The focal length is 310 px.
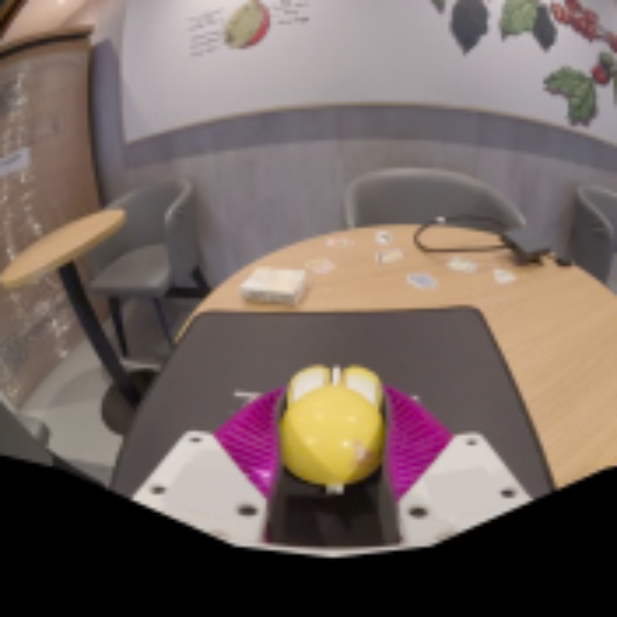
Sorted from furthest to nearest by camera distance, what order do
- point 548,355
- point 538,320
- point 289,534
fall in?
point 538,320
point 548,355
point 289,534

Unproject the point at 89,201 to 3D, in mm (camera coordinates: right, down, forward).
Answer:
(-1346, -594, 1404)

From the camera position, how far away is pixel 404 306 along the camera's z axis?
303mm

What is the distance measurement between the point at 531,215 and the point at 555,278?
122.6 cm

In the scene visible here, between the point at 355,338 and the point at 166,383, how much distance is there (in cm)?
16.9

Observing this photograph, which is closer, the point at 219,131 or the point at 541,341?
the point at 541,341

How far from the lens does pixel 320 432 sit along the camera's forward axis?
0.393 ft

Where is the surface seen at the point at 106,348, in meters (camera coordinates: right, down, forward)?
(-0.786, 0.175, 0.993)

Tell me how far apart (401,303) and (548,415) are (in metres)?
0.188

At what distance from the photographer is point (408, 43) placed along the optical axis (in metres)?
0.817

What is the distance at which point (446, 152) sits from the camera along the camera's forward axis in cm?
110.4

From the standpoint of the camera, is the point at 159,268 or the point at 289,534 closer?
the point at 289,534

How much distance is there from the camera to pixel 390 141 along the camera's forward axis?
3.707 feet

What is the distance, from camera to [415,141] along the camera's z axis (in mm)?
1108

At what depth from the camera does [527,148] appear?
0.983 m

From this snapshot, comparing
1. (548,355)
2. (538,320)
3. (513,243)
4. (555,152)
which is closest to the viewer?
(548,355)

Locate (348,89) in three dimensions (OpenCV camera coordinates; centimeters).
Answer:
(14.7, -87.8, 100.0)

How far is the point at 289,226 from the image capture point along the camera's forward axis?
4.817ft

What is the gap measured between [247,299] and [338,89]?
111.2 centimetres

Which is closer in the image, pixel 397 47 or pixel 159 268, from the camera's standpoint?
pixel 397 47

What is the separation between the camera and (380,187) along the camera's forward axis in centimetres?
99.4

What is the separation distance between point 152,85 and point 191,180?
0.580 metres

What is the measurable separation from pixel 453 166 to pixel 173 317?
1.747 m
